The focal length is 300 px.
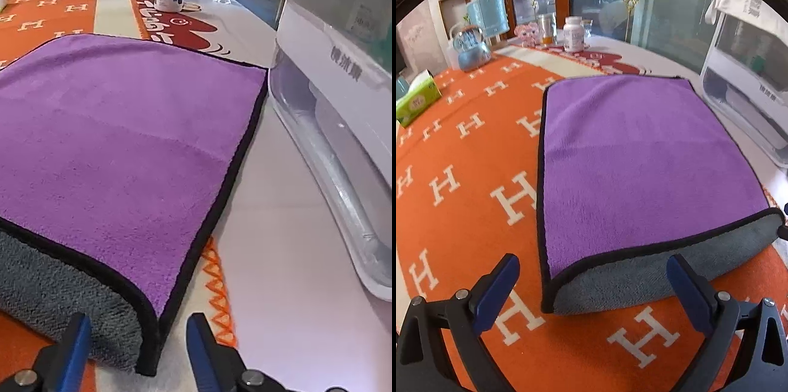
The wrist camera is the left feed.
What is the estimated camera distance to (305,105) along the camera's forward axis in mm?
275

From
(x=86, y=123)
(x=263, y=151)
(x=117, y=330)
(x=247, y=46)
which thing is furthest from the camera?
(x=247, y=46)

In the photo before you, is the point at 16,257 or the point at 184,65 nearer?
the point at 16,257

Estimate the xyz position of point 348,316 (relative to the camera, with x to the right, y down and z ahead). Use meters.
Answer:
(0.106, 0.074, 0.170)

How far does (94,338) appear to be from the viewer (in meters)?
0.119

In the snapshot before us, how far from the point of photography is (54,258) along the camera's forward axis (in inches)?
5.33

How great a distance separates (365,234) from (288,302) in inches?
3.26

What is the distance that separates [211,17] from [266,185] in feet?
1.414

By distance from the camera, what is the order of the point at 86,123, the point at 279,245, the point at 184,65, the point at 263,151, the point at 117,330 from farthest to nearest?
the point at 184,65 → the point at 263,151 → the point at 86,123 → the point at 279,245 → the point at 117,330

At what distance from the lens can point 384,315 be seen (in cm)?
17.5

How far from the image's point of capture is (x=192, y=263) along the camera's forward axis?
0.165m

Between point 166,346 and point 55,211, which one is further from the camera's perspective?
point 55,211

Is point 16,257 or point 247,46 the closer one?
point 16,257

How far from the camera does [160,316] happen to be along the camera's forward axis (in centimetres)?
14.2

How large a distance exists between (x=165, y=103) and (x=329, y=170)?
15.2cm

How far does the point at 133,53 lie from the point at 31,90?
129 millimetres

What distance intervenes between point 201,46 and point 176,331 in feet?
1.225

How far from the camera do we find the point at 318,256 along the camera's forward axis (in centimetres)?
19.5

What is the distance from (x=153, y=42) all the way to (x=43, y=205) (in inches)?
10.73

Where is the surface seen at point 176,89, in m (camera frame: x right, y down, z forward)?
(-0.015, -0.106, 0.281)

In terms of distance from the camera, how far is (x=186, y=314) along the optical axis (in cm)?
15.1

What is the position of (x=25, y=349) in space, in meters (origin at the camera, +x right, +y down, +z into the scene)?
(-0.085, 0.077, 0.119)

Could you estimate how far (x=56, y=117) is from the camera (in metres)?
0.229
